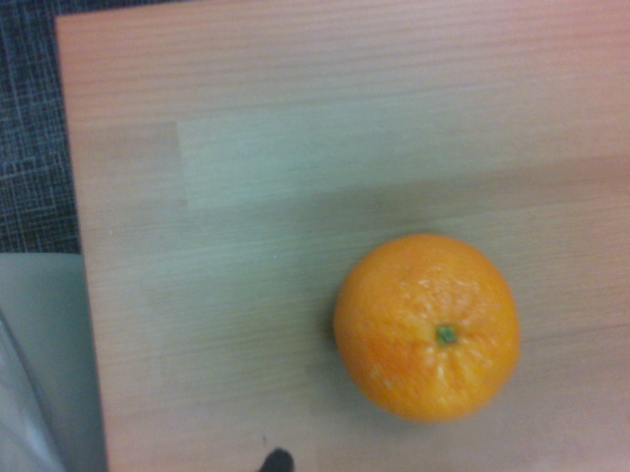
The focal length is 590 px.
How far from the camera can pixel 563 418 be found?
0.227m

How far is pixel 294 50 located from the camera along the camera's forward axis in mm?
222

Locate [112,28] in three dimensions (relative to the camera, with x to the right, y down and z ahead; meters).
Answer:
(-0.074, -0.077, 0.220)

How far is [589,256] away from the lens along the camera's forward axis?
22.6 centimetres

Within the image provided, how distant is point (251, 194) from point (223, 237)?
0.019 m

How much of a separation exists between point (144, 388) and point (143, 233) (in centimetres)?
5.8

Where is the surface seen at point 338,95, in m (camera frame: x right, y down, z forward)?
(0.009, -0.053, 0.222)

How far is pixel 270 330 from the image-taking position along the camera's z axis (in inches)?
8.80

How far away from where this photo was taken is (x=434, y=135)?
223mm

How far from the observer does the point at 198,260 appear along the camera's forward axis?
0.729ft

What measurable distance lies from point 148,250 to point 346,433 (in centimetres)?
10.1

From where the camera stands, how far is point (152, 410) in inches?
8.74

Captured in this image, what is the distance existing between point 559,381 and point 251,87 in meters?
0.160

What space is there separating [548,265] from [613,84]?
2.82 inches

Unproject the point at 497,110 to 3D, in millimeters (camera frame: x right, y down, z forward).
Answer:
(68, -47, 223)

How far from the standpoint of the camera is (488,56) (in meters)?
0.223

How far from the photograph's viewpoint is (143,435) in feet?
0.728

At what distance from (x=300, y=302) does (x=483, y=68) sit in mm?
111
